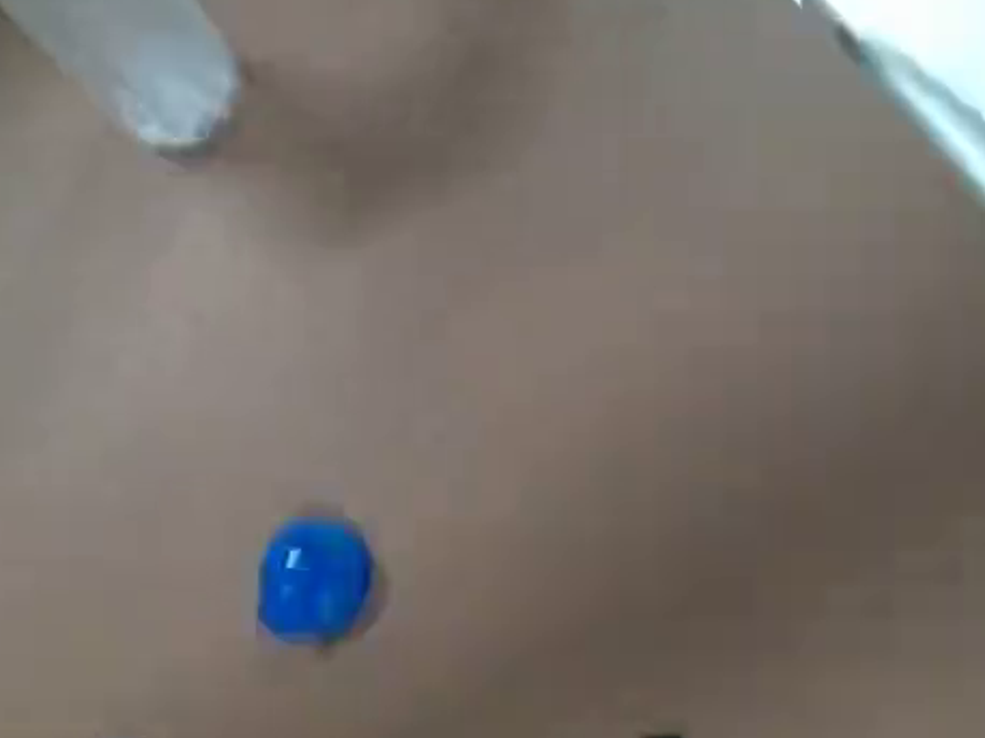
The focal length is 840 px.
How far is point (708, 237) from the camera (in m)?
0.467
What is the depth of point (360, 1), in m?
0.543
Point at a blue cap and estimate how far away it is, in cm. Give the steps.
Position in the image: (315, 584)
Edge pixels: (259, 578), (379, 578)
Span in the image = 379 − 259 = 120 px
True span ≈ 6.6 cm
Distance from the camera = focal length × true span / span in the image = 840 × 6.6 / 120 = 46.2 cm
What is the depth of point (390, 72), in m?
0.522
